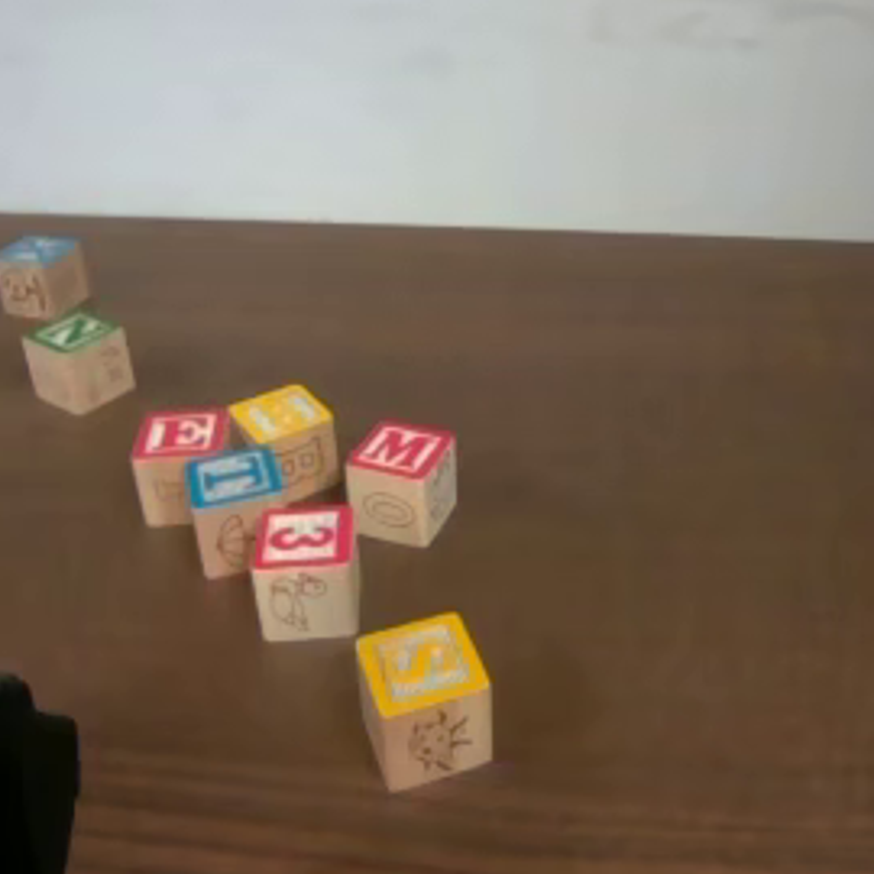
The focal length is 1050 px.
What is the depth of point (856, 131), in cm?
59.8
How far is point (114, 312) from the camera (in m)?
0.529
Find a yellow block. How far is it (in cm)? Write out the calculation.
Pixel: (419, 661)
Edges: (370, 679), (473, 649)
Size in the image = √((473 - 370)² + (679 - 649)²) = 107 px
True size ≈ 2.9 cm
Depth = focal length × true size / size in the image = 1050 × 2.9 / 107 = 28.5 cm
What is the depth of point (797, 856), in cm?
27.3
